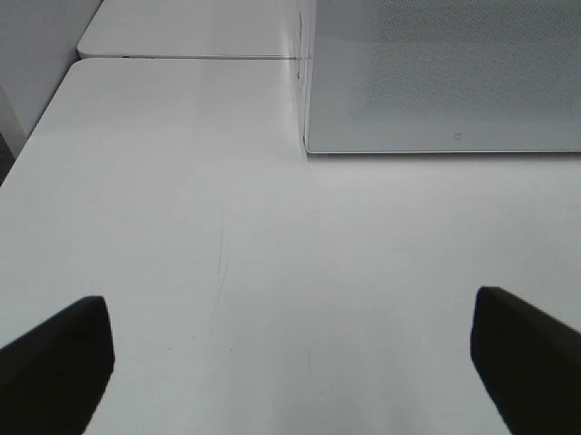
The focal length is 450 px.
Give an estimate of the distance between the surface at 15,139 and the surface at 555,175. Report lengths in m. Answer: 0.667 m
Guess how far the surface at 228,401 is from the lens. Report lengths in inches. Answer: 14.2 in
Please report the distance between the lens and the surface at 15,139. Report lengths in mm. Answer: 574 mm
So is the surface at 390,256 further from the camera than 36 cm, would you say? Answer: yes
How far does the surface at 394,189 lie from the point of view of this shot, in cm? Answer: 52.1 cm
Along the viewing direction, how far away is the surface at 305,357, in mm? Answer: 386 mm
